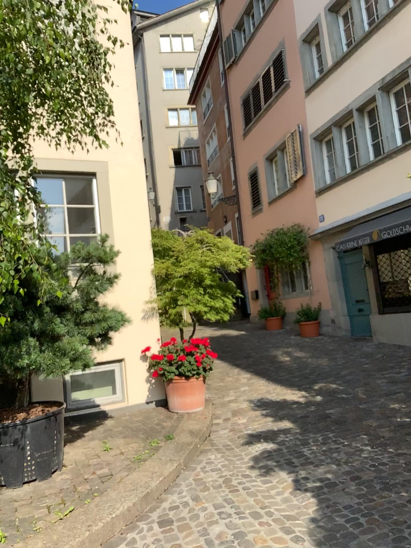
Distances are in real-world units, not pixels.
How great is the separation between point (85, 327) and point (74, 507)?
130cm

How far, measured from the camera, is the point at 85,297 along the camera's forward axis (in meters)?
3.74

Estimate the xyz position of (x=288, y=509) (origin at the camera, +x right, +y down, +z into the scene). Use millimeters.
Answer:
(534, 1532, 2973)

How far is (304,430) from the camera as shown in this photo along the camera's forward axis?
4453 millimetres

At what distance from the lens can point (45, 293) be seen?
352cm

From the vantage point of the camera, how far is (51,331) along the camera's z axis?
3.56 metres

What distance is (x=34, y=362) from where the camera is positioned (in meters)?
3.57

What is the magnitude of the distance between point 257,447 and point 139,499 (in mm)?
1292

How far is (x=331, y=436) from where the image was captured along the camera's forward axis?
419 centimetres

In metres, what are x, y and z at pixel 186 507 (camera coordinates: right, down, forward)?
(-0.14, 1.60, 3.14)

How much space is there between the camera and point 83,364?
376 cm

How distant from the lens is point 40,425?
11.7ft

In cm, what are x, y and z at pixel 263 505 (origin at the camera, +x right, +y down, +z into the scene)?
(38, 155, 305)

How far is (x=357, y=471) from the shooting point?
3428 mm
